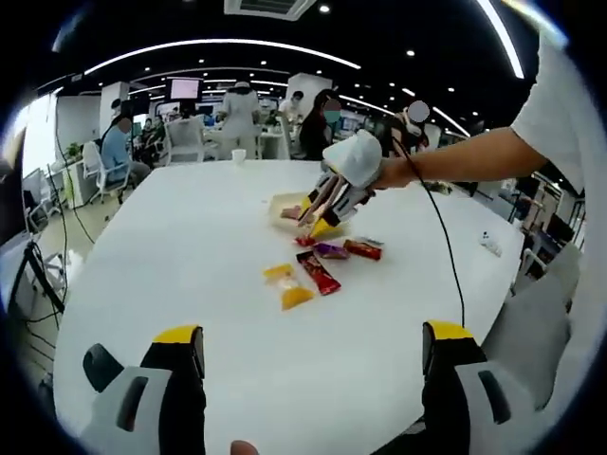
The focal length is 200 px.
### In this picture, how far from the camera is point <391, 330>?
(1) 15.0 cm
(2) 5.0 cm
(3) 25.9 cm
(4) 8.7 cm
(3) 25.9 cm

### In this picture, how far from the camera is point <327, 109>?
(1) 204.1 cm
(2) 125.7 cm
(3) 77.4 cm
(2) 125.7 cm

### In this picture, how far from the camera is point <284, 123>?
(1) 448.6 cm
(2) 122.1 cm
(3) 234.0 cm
(2) 122.1 cm

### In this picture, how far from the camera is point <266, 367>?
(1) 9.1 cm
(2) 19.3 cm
(2) 19.3 cm

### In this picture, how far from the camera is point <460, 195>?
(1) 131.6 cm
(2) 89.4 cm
(1) 131.6 cm

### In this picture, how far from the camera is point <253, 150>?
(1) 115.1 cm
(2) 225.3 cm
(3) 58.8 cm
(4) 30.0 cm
(2) 225.3 cm

